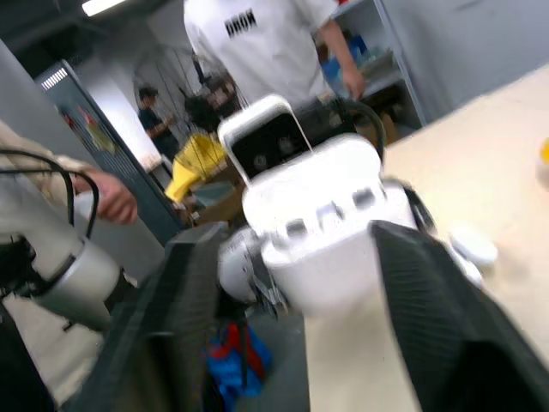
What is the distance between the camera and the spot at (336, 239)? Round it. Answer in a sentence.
From where the picture was taken, the spot at (336, 239) is about 10 cm away.
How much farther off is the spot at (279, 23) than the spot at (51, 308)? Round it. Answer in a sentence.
In this image, the spot at (279, 23) is behind the spot at (51, 308) by roughly 84 cm.
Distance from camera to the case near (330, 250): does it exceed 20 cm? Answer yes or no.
no
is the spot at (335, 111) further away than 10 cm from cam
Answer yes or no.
yes
